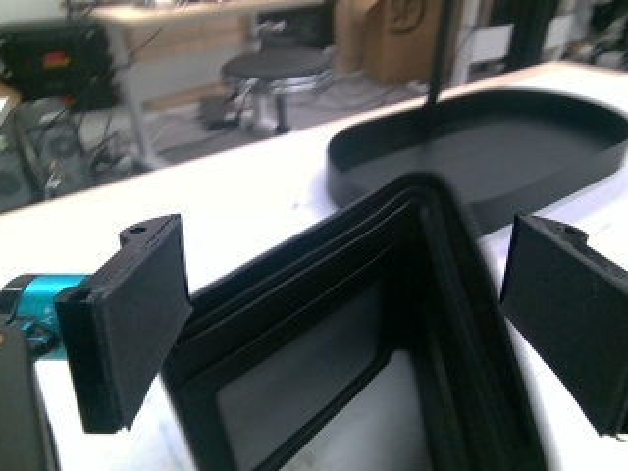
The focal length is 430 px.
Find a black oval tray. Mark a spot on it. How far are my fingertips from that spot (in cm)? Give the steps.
Where the fingertips would meet: at (344, 263), depth ≈ 11.4 cm
Black oval tray: at (521, 146), depth ≈ 40.7 cm
Forward = object depth − fingertip depth = 40.7 − 11.4 = 29.3 cm
Right of the fingertips ≈ 19.4 cm
Down from the fingertips ≈ -9.3 cm
Straight-line distance = √(forward² + right² + down²) = √(29.3² + 19.4² + (-9.3)²) = 36.4 cm
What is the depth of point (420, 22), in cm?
243.4
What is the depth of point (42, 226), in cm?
32.0
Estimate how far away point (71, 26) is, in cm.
215.7
